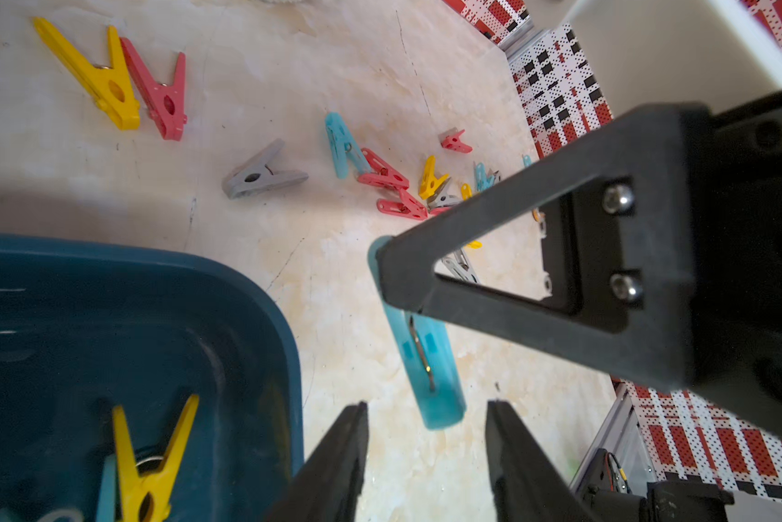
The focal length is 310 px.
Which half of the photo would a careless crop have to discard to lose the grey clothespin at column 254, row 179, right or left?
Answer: left
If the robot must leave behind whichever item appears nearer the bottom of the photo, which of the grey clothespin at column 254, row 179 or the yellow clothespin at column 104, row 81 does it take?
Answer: the yellow clothespin
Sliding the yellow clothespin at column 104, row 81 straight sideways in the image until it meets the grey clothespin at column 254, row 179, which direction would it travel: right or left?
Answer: right
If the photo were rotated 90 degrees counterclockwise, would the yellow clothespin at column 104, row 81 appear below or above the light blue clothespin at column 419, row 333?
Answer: below
